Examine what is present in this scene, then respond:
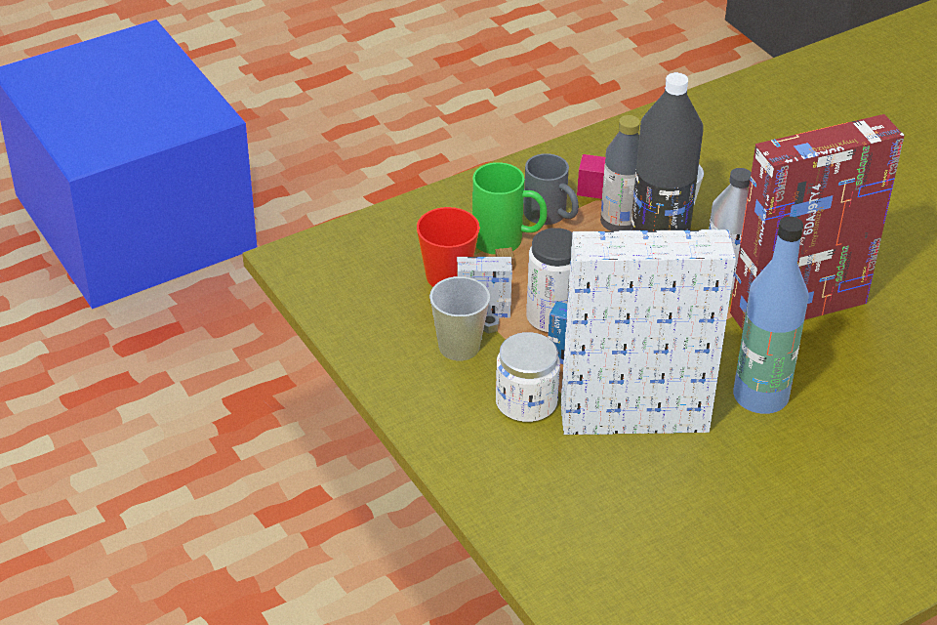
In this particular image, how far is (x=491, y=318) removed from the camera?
2.476m

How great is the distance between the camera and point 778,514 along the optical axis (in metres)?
2.224

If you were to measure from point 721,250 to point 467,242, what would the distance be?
457 mm

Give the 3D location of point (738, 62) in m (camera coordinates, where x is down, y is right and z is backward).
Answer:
(-0.614, 0.662, -4.273)

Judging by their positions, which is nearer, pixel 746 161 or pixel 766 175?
pixel 766 175

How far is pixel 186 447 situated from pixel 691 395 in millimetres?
1322

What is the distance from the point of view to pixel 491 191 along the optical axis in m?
2.602

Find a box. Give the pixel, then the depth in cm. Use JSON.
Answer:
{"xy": [644, 330], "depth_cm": 219.7}

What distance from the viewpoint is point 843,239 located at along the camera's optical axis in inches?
94.89

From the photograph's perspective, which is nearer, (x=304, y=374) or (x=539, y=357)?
(x=539, y=357)

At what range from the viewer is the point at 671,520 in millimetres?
2215

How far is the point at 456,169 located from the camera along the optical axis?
3944mm

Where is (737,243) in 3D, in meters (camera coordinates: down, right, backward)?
(-0.097, 0.380, -2.459)

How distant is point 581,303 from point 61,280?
1.787 metres

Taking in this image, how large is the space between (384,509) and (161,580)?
0.421 metres

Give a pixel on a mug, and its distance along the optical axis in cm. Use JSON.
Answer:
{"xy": [502, 206], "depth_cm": 253.0}

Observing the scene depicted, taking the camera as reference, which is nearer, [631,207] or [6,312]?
[631,207]

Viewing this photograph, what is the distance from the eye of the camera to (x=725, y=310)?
7.146ft

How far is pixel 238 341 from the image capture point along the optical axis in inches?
138.53
